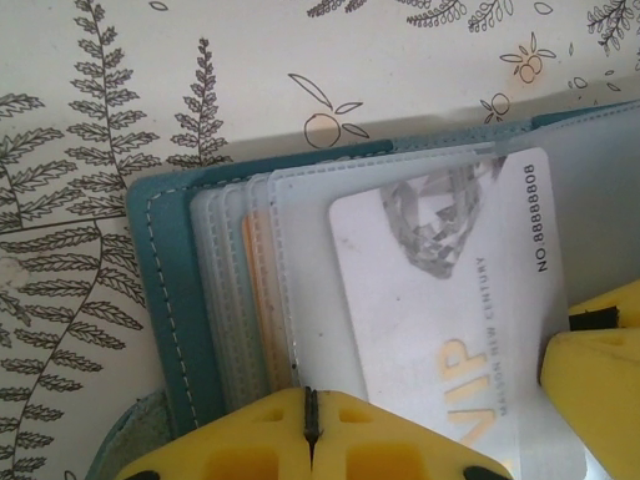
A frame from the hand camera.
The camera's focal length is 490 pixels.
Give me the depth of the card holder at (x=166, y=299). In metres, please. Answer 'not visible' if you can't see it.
0.090 metres

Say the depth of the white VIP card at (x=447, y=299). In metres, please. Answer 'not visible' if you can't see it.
0.106 metres

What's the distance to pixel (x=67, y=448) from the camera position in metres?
0.088 metres

